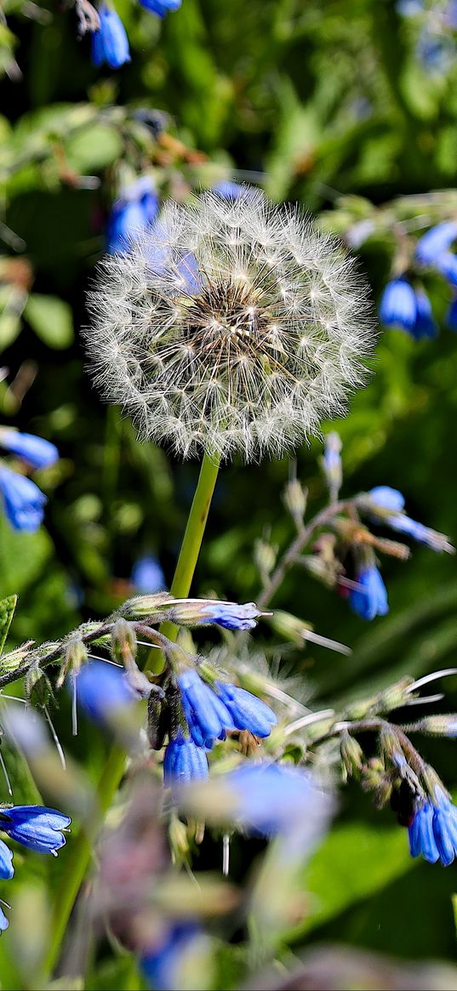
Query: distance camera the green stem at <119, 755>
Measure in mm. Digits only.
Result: 255
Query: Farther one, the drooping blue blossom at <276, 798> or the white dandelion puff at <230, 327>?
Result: white dandelion puff
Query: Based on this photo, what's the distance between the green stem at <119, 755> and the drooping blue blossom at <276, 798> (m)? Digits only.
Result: 0.09
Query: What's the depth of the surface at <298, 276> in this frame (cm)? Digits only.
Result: 27
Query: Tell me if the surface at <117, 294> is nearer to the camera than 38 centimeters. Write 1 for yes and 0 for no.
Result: 1
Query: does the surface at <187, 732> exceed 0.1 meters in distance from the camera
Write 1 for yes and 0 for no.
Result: 1
